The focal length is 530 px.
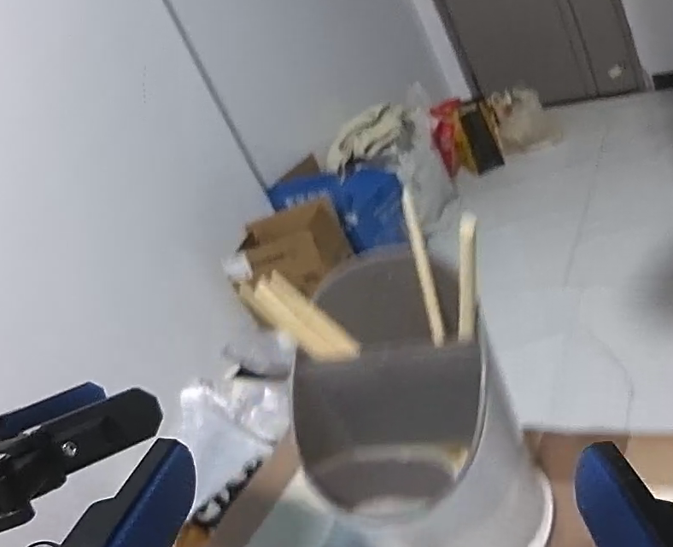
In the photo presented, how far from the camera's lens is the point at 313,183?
137.9cm

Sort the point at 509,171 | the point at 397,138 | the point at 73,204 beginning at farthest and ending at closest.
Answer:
1. the point at 509,171
2. the point at 397,138
3. the point at 73,204

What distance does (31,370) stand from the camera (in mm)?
925

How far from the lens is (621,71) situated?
1990 millimetres

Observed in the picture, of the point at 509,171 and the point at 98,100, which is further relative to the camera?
the point at 509,171

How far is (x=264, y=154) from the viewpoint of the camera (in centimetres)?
148.4

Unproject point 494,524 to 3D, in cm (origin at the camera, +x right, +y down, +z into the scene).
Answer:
(7.6, 12.3, 22.9)

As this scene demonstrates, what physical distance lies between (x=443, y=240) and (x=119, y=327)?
38.27 inches

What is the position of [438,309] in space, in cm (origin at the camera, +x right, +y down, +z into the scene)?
(5.1, 1.8, 26.0)

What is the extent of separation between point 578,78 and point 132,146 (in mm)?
1956

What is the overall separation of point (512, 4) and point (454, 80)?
0.490 meters

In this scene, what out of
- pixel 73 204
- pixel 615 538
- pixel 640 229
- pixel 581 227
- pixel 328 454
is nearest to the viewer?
pixel 615 538

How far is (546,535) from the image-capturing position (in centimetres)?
25.8

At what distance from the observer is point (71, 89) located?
1027 millimetres

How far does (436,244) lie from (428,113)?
50.4 cm

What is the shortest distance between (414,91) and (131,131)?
1350mm

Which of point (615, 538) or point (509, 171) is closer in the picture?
point (615, 538)

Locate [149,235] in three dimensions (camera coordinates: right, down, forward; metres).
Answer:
(-0.435, -0.090, 1.174)

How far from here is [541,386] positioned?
924mm

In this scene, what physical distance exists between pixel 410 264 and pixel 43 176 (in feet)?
3.249

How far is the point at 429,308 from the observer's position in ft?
0.862

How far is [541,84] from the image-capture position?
225.5 cm

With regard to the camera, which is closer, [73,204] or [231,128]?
[73,204]
